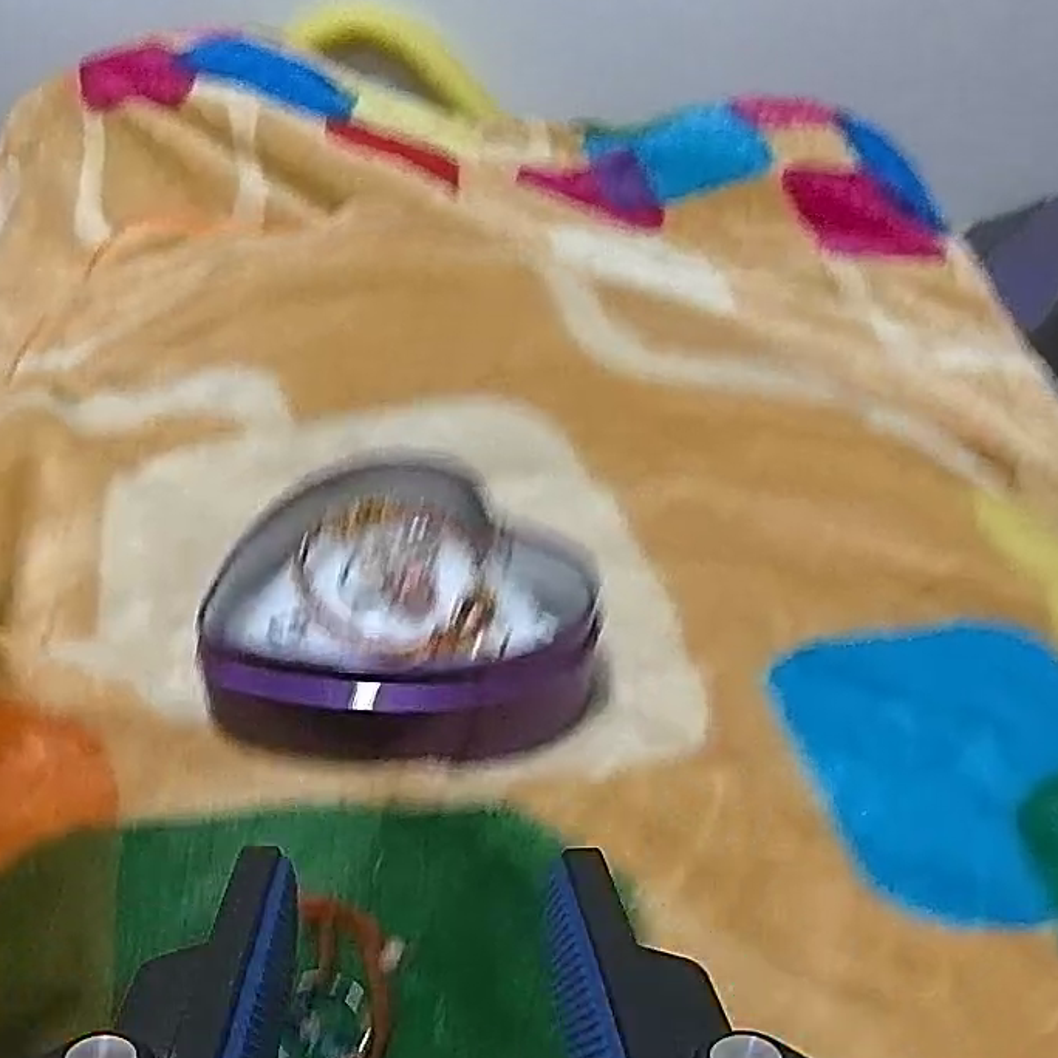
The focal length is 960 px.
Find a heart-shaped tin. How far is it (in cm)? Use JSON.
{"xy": [373, 616], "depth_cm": 25.0}
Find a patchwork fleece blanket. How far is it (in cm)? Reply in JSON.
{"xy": [897, 763], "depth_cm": 21.7}
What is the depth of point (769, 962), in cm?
17.5
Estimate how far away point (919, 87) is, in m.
1.12
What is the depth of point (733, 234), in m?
0.62
